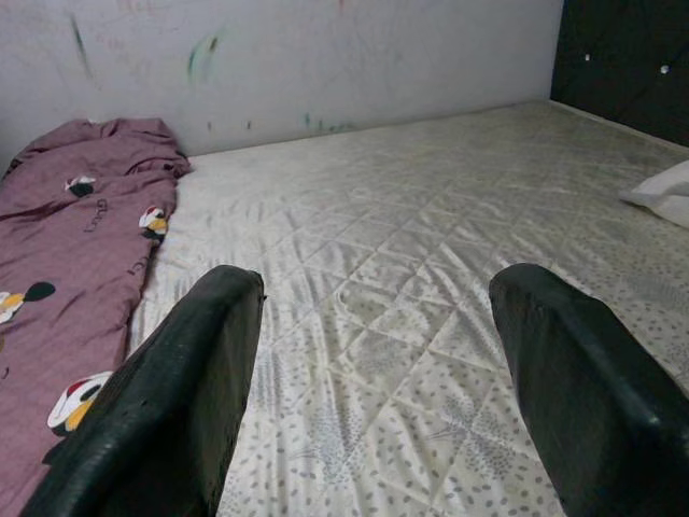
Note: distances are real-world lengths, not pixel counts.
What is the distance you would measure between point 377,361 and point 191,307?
0.532 metres

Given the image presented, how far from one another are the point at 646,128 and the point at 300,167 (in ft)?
3.012

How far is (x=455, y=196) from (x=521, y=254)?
0.251 m

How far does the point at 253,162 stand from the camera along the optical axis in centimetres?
124.7

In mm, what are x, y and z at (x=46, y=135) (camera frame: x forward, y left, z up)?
(1212, 823, 336)

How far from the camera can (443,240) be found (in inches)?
32.12

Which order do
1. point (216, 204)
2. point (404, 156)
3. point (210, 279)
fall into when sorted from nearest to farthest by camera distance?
point (210, 279) < point (216, 204) < point (404, 156)

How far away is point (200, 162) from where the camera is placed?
1.293 m

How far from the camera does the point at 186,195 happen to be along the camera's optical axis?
3.615ft

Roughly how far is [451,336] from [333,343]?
0.545ft

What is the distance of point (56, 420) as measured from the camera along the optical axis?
54.3cm

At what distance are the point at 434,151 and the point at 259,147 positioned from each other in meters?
0.537

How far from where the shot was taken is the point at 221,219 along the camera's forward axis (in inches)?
38.25

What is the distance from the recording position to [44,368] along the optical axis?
24.50 inches

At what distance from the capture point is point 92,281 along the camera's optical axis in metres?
0.785

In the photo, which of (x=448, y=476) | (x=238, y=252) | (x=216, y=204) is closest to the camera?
(x=448, y=476)

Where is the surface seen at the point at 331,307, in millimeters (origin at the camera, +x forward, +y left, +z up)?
(686, 20, -80)

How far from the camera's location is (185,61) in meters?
1.230

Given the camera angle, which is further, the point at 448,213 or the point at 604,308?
the point at 448,213

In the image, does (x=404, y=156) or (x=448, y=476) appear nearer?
(x=448, y=476)

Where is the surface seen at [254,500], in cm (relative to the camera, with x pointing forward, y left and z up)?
(45.1, 9.2, -25.1)

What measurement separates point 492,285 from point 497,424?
1.457 feet
